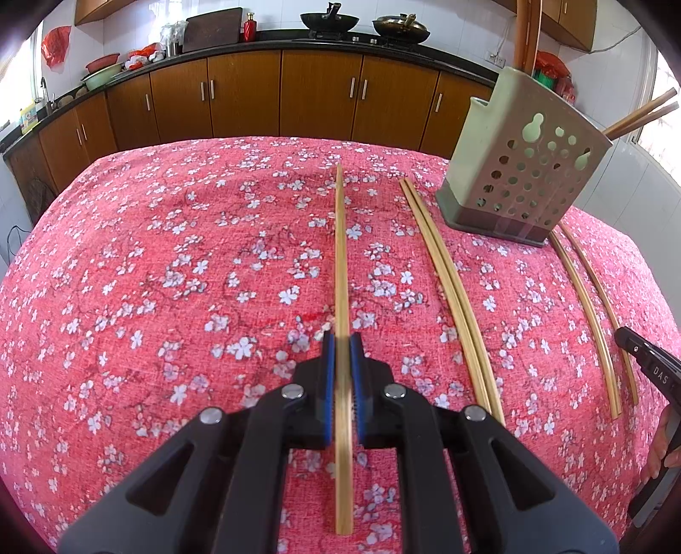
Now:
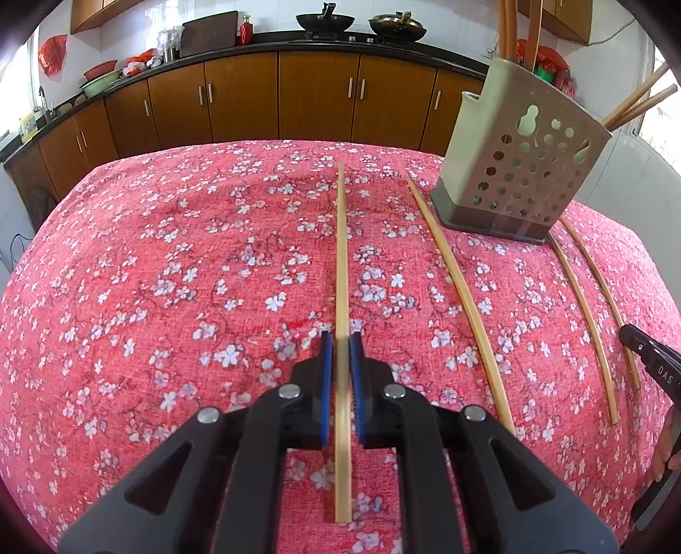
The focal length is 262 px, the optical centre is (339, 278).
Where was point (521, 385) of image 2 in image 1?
[523, 379]
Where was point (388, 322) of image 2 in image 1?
[399, 317]
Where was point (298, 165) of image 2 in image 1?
[306, 162]
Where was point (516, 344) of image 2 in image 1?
[519, 341]
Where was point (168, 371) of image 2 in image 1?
[178, 364]
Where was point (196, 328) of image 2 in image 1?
[208, 320]
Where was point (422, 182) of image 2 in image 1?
[427, 183]
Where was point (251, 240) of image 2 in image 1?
[263, 233]
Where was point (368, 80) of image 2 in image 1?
[370, 80]
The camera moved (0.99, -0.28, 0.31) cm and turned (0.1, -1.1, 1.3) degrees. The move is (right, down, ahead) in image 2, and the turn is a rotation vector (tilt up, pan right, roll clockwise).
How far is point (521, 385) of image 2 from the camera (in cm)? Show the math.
Match in image 1: (523, 379)
Lens distortion: too large to triangulate
Estimated depth ~ 11.6 cm
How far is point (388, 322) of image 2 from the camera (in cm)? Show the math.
Match in image 1: (399, 317)
Lens distortion: small
Corrected for the turn = (399, 317) rotated by (-0.1, 1.1, -1.3) degrees = (405, 316)
Parallax in x = 405 - 388 = 17 px
Pixels from centre = 405 - 339 = 66 px
Depth = (focal length * move right - pixels from centre * move ahead) / parallax = (262 * 0.99 - 66 * 0.31) / 17 = (259.38 - 20.46) / 17 = 238.92 / 17 = 14.1 cm
